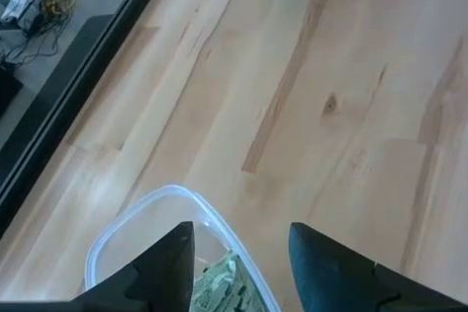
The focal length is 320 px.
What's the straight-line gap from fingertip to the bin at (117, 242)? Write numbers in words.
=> Eighteen centimetres.
